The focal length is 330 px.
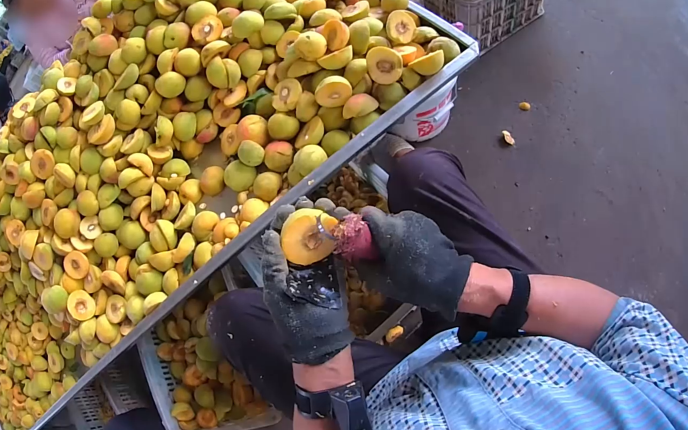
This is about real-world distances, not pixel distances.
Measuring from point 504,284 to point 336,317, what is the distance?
0.169m

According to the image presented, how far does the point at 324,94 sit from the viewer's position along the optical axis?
51.2 centimetres

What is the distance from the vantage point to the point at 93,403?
838 millimetres

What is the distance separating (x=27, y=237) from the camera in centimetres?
45.8

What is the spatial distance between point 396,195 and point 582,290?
29.7cm

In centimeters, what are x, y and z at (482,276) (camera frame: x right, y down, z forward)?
(13.5, 5.8, 29.2)

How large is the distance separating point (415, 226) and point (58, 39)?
1462 mm

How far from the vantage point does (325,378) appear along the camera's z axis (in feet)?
1.018

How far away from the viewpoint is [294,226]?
0.321 metres

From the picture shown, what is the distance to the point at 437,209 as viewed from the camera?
0.450m

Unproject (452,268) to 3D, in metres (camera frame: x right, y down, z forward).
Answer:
(0.103, 0.050, 0.293)

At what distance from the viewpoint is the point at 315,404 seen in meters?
0.299

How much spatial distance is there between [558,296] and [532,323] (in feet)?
0.125

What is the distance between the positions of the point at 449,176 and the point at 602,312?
28.6 centimetres

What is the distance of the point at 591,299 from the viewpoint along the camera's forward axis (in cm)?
25.3

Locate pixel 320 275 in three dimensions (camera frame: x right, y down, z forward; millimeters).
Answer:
(-25, 64, 348)

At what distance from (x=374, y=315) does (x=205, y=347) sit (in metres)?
0.393

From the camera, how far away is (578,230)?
755mm
